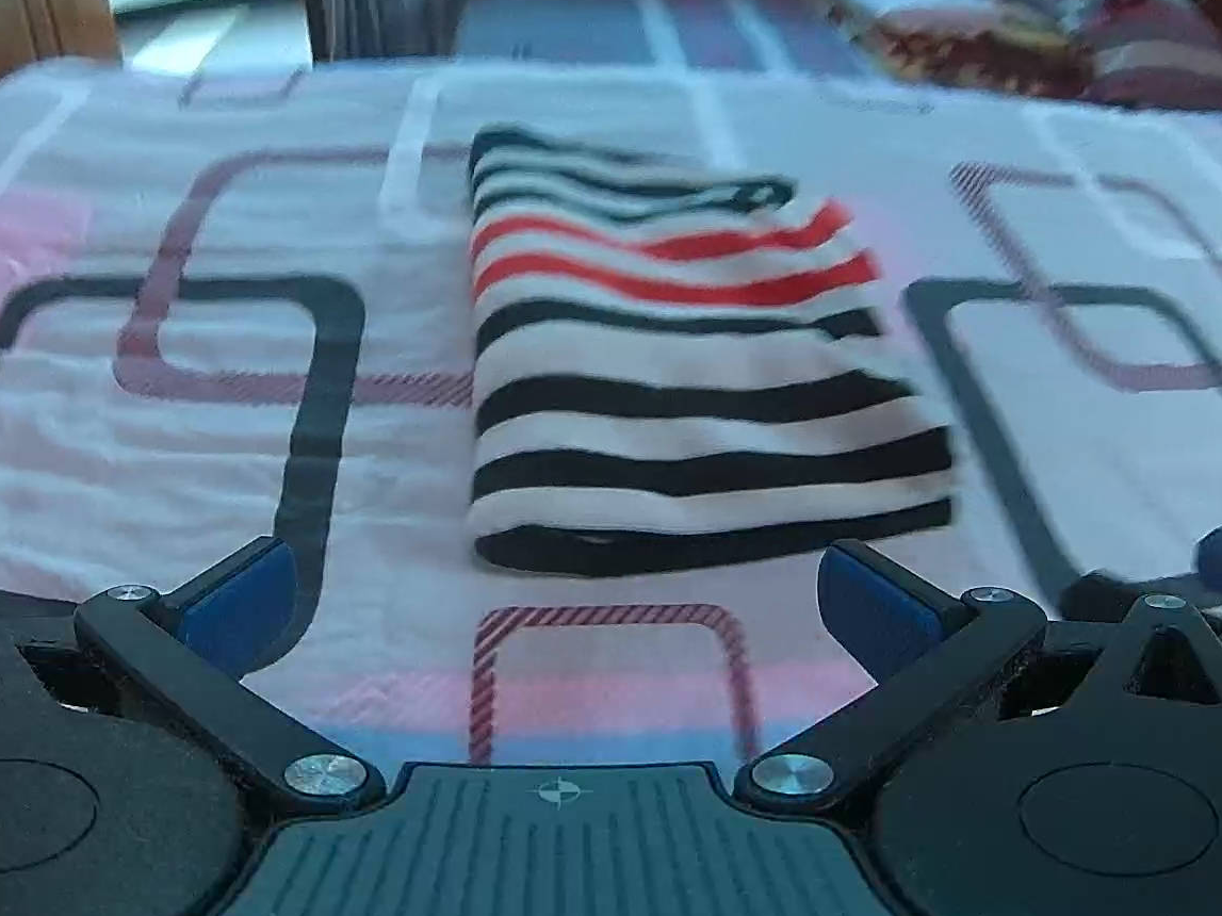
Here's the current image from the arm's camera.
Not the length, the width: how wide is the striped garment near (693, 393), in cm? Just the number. 19.4
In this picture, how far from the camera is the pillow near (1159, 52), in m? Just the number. 1.287
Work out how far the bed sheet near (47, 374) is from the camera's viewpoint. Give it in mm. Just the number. 389
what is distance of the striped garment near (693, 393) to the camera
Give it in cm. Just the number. 34.9
